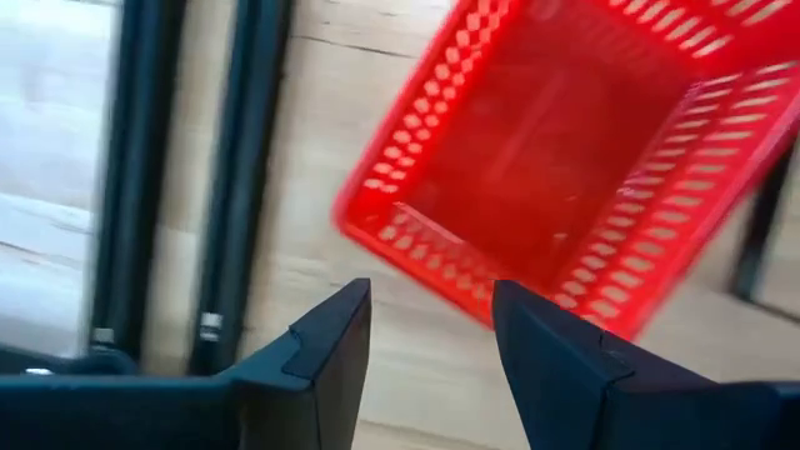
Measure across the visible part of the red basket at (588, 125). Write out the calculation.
Actual span ~ 11.1 cm
Edges: (439, 32), (725, 216)
Span in the image = sqrt((725 - 439)**2 + (216 - 32)**2) = 340 px
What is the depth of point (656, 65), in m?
0.181
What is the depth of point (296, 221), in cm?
20.0
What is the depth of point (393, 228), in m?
0.168
